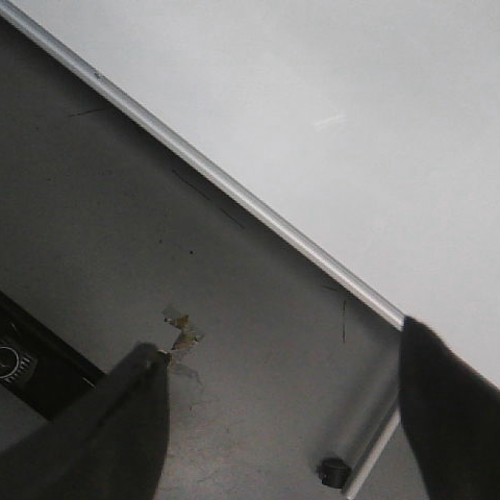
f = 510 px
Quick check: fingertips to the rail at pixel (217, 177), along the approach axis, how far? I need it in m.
Approximately 0.339 metres
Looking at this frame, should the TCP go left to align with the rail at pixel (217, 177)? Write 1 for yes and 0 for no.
1
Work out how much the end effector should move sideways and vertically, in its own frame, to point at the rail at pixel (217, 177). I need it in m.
Left by 0.058 metres; down by 0.037 metres
